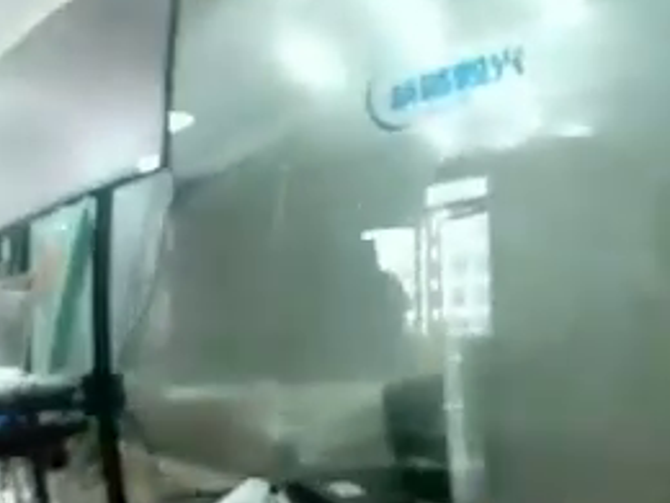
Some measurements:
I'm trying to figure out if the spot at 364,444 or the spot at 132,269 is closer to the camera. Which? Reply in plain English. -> That would be the spot at 364,444.
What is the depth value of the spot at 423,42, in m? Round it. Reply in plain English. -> Somewhere near 0.71 m.
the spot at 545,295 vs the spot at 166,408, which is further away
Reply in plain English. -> The spot at 166,408 is the farther one.
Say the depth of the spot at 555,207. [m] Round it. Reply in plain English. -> Its depth is about 0.56 m.
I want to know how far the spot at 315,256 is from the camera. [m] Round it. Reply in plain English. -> I'd say 0.82 m.
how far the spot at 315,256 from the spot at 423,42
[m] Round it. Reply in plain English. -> approx 0.35 m
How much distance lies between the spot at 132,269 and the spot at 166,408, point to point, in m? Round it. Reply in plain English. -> Around 0.33 m.
